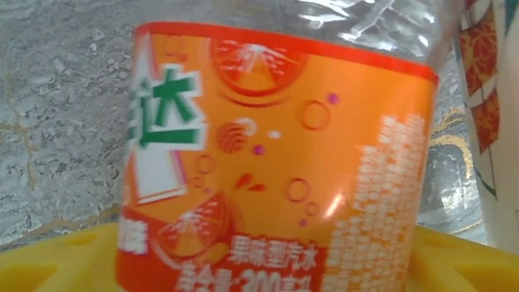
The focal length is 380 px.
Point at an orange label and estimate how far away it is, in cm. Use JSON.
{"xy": [279, 145], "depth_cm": 5.3}
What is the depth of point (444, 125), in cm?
10.6
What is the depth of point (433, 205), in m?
0.109
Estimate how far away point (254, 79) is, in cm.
5.3
